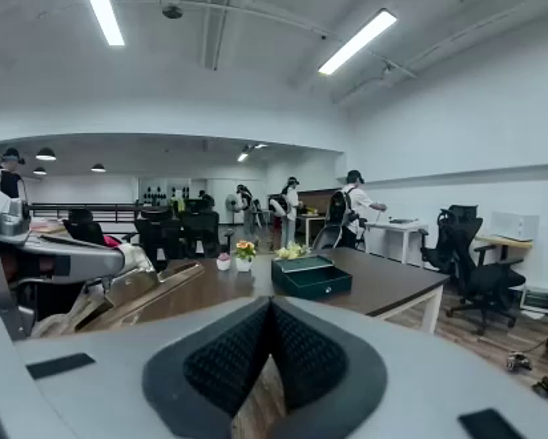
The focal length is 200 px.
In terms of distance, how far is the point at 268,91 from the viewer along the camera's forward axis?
3.067 meters

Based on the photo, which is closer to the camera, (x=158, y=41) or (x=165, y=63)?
(x=158, y=41)

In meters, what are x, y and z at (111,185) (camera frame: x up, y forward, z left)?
(0.687, 3.728, 3.645)

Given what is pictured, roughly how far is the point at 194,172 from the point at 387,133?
4013mm

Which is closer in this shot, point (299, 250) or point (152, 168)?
point (299, 250)

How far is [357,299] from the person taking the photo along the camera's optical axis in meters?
0.646

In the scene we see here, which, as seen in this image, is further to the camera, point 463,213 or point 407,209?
point 407,209

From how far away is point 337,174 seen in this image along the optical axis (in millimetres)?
3930

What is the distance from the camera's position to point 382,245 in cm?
334.5

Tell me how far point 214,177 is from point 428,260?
4.347m

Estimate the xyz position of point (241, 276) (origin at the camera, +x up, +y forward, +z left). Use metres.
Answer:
(-0.259, 0.901, 0.148)

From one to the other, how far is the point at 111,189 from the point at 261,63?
4072mm

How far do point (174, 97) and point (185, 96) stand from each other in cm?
16.9

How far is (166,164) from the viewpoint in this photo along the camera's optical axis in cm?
411.5

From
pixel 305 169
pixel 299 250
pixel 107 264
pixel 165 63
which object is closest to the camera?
pixel 107 264

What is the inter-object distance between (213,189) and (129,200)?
197.4cm

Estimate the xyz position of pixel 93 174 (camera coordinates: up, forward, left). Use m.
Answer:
(0.903, 3.510, 4.013)

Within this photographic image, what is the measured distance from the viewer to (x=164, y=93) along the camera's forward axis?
2537 mm

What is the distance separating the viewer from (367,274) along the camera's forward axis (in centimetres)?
88.0

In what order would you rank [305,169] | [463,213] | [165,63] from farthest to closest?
[305,169]
[165,63]
[463,213]

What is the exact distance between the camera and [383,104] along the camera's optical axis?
9.171ft

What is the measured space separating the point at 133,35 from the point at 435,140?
4.497 metres

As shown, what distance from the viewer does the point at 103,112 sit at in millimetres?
2249
